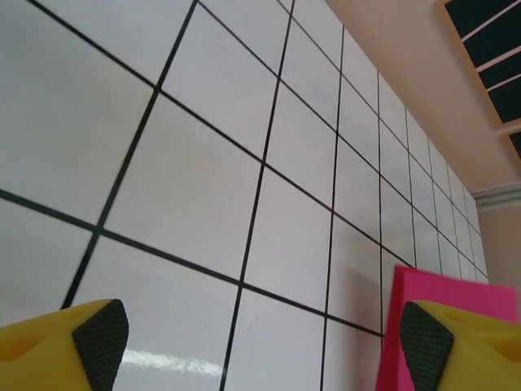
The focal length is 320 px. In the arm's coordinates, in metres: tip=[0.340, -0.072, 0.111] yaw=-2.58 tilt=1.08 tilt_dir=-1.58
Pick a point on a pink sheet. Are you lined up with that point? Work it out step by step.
Pink sheet: pixel (491, 300)
Going straight down, the gripper lands at: (118, 317)
Gap right in the picture ≈ 0.248 m
Gap up in the picture ≈ 0.014 m
Picture right, in the arm's axes = (cos(yaw), sin(yaw)) = (cos(-2.58), sin(-2.58)) = (-0.846, -0.533)
Picture up, in the arm's axes = (-sin(yaw), cos(yaw)) = (0.533, -0.846)
Move = gap right × picture right + gap up × picture up = 0.248 × (-0.846, -0.533) + 0.014 × (0.533, -0.846) = (-0.202, -0.144) m
Target = tip + move = (0.340, -0.072) + (-0.202, -0.144) = (0.138, -0.216) m
Length of the move = √((-0.202)² + (-0.144)²) = 0.248 m
Lined up (within 0.02 m)? 0.248 ≥ 0.02, so no
